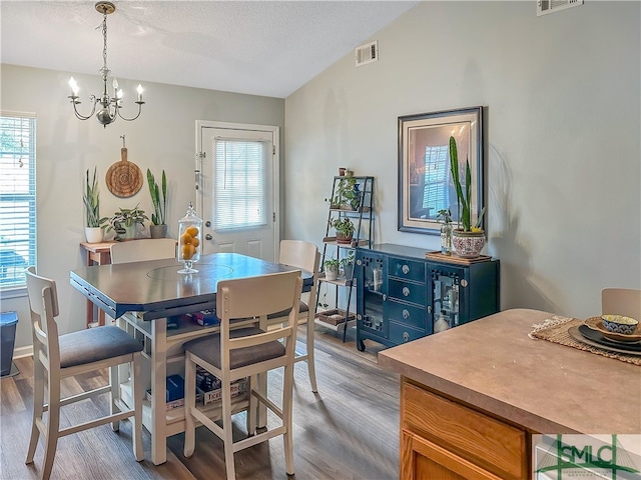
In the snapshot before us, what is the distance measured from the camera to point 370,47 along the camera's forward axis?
4.29 metres

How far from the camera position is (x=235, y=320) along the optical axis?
8.39 feet

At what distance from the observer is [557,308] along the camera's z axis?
10.5 feet

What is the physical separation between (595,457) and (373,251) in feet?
9.78

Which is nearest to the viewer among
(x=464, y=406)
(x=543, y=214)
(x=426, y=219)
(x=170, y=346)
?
(x=464, y=406)

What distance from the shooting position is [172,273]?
2.72 meters

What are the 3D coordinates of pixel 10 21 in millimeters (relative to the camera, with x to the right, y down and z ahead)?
(-2053, -1450, 3166)

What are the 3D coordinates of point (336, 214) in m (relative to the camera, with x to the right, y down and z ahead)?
(0.16, -0.26, 4.83)

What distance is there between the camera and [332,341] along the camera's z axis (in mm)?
4277

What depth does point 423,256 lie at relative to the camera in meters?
3.58

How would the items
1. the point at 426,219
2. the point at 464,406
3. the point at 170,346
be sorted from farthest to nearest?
the point at 426,219, the point at 170,346, the point at 464,406

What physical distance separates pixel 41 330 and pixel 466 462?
6.49ft

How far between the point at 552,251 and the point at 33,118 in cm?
402

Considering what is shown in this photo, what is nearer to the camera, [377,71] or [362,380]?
[362,380]

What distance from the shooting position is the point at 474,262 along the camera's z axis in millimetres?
3266

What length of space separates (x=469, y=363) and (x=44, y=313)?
182 cm

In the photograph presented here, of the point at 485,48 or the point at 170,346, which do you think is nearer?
the point at 170,346

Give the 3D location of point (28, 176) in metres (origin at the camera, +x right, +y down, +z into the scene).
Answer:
(-2.34, -0.51, 3.83)

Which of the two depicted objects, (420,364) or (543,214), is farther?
(543,214)

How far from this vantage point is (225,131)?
492 cm

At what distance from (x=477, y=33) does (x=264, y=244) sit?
9.81ft

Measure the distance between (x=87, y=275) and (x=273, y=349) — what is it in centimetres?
114

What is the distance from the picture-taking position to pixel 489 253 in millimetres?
3545
